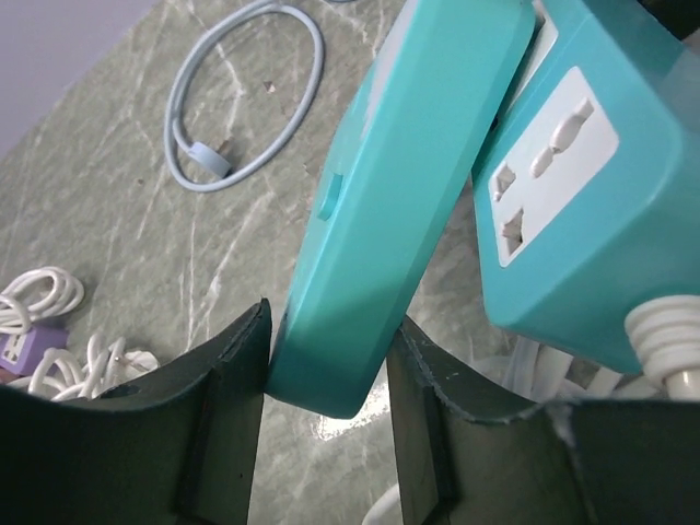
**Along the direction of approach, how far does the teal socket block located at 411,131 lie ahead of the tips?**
Still 0.6 in.

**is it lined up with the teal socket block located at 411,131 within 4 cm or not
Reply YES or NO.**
NO

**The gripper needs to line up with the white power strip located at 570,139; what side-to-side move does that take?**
Roughly 1.8 in right.

